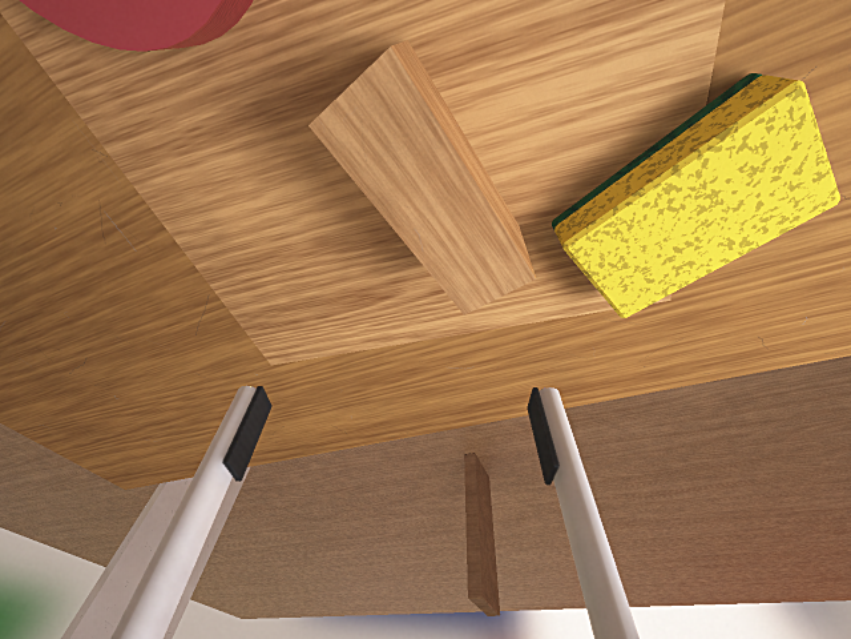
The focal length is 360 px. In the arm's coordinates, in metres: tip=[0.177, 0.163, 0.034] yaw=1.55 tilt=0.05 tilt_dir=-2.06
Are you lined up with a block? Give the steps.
Block: pixel (426, 179)
Where the gripper would land: (423, 226)
Gap right in the image ≈ 0.005 m
Gap up in the image ≈ 0.041 m
Image right, in the arm's axes = (cos(yaw), sin(yaw)) = (cos(1.55), sin(1.55)) = (0.021, 1.000)
Image up, in the arm's axes = (-sin(yaw), cos(yaw)) = (-1.000, 0.021)
Move = gap right · image right + gap up · image up = 0.005 · (0.021, 1.000) + 0.041 · (-1.000, 0.021) = (-0.041, 0.006) m
Target = tip + move = (0.177, 0.163) + (-0.041, 0.006) = (0.136, 0.169) m
Distance to move = √((-0.041)² + 0.006²) = 0.041 m
Lined up (within 0.02 m)? 0.041 ≥ 0.02, so no
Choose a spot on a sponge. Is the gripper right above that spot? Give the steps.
Sponge: pixel (702, 195)
Where the gripper would land: (423, 226)
Gap right in the image ≈ 0.116 m
Gap up in the image ≈ 0.028 m
Image right, in the arm's axes = (cos(yaw), sin(yaw)) = (cos(1.55), sin(1.55)) = (0.021, 1.000)
Image up, in the arm's axes = (-sin(yaw), cos(yaw)) = (-1.000, 0.021)
Move = gap right · image right + gap up · image up = 0.116 · (0.021, 1.000) + 0.028 · (-1.000, 0.021) = (-0.026, 0.117) m
Target = tip + move = (0.177, 0.163) + (-0.026, 0.117) = (0.151, 0.280) m
Distance to move = √((-0.026)² + 0.117²) = 0.120 m
Lined up (within 0.02 m)? 0.120 ≥ 0.02, so no
